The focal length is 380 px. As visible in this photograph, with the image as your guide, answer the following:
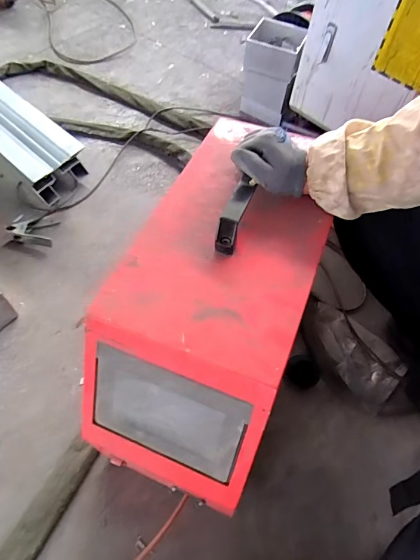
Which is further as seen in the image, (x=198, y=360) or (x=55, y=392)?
(x=55, y=392)

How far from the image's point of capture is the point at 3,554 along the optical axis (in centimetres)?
61.1

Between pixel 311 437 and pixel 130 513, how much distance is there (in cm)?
36.4

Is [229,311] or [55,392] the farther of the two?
[55,392]

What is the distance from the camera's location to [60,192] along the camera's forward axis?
1067 millimetres

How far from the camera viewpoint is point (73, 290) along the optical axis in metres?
0.912

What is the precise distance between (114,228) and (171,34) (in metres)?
1.107

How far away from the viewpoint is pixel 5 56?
4.983ft

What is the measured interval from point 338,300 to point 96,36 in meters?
1.406

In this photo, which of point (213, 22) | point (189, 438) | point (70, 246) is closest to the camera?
point (189, 438)

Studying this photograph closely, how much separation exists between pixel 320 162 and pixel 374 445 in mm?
564

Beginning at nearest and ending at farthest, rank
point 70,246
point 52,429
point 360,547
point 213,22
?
point 360,547
point 52,429
point 70,246
point 213,22

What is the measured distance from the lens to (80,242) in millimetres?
965

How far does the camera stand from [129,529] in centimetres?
65.8

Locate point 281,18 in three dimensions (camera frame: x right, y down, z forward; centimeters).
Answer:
(22.0, -80.0, 117.2)

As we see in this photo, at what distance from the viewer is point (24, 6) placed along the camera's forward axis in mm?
1613

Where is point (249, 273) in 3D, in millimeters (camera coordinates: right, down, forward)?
(53, -8, 509)

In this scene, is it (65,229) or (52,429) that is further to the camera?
(65,229)

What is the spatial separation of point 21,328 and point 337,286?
0.734 metres

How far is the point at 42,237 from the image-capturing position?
96.9 cm

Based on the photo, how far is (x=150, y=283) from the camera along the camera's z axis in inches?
19.57

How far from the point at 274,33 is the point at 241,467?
1185 mm

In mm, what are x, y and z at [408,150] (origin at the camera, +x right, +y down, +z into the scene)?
(231, -150, 444)
